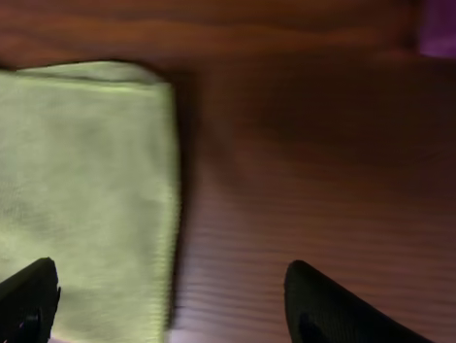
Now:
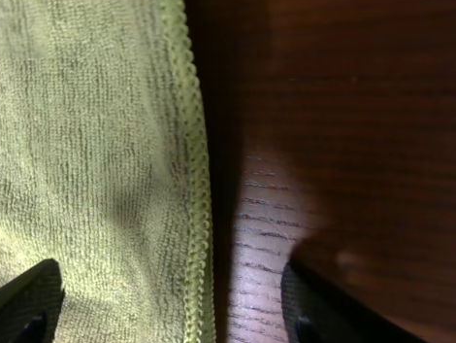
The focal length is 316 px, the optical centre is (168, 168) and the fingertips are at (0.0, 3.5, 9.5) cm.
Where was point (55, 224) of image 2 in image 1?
[60, 234]
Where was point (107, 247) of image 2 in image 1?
[101, 247]
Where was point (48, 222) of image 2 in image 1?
[53, 232]
